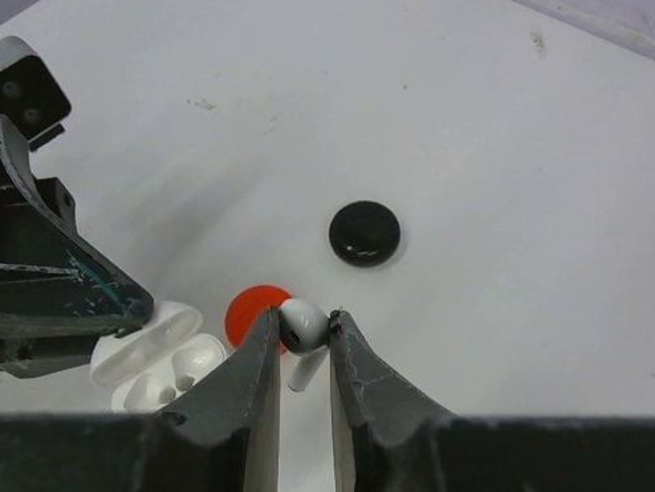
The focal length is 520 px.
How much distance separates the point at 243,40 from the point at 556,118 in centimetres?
28.6

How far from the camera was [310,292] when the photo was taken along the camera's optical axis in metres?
0.351

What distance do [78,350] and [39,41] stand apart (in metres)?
0.438

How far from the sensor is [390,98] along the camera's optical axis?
17.14 inches

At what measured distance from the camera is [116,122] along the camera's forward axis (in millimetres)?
449

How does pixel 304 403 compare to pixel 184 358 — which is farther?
pixel 304 403

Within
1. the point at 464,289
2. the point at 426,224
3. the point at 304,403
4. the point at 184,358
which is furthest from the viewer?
the point at 426,224

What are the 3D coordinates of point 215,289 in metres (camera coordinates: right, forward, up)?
(-0.078, 0.358, -0.031)

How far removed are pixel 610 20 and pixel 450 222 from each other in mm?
237

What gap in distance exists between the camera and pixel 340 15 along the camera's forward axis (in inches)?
19.45

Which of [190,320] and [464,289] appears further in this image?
[464,289]

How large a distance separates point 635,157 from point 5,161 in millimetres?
402

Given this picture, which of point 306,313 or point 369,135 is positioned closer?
point 306,313

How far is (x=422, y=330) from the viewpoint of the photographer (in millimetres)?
331

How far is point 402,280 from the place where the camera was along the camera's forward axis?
350mm

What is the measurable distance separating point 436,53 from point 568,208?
0.600 feet

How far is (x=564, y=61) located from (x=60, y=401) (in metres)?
0.464

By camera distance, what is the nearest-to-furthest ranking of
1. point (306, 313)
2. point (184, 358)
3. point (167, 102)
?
point (306, 313) < point (184, 358) < point (167, 102)

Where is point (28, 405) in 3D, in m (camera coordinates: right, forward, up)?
(-0.194, 0.326, -0.103)

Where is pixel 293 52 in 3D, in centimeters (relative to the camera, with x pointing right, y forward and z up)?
(-3.1, 47.4, 17.6)

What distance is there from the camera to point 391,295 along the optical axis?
1.135ft

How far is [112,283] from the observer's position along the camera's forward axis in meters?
0.193

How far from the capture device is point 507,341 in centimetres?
32.3
